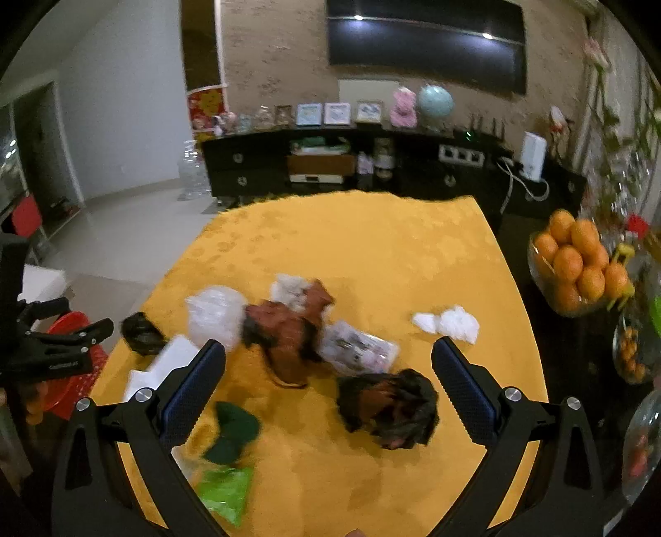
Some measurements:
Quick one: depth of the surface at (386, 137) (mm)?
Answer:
Approx. 1075 millimetres
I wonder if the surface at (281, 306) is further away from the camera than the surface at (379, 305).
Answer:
No
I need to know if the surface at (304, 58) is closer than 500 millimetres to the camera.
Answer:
No
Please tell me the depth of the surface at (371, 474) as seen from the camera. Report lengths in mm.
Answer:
Approx. 161 millimetres
